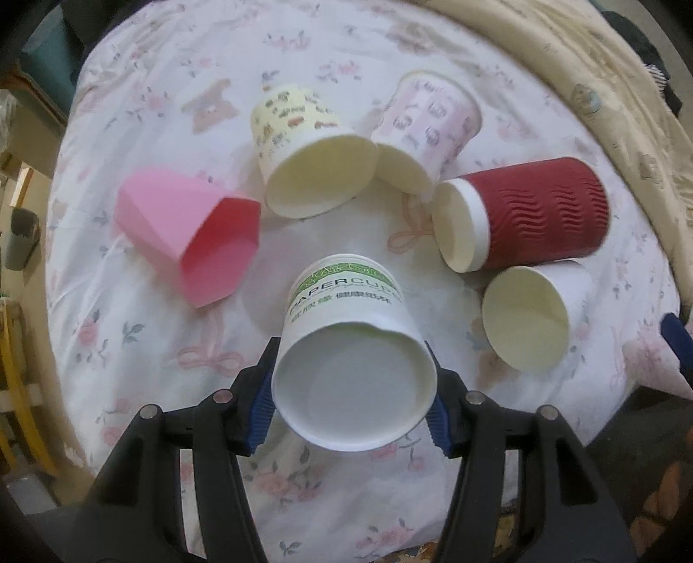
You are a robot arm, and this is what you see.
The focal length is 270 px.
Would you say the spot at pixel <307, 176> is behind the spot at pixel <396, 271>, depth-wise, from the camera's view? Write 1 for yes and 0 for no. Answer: 0
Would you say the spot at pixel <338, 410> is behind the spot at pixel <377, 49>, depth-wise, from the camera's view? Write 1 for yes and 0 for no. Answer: 0
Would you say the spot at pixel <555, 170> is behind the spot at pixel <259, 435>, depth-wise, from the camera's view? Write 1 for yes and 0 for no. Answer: 1
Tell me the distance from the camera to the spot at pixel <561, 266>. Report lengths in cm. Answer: Relative to the camera, the spot at pixel <561, 266> sits at a depth of 13.8cm.
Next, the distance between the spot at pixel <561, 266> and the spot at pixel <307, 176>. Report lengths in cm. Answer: A straight line from the spot at pixel <561, 266> to the spot at pixel <307, 176> would be 17.3cm long.
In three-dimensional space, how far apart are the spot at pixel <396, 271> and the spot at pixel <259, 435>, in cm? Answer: The actual distance between the spot at pixel <396, 271> and the spot at pixel <259, 435> is close to 13.2cm.
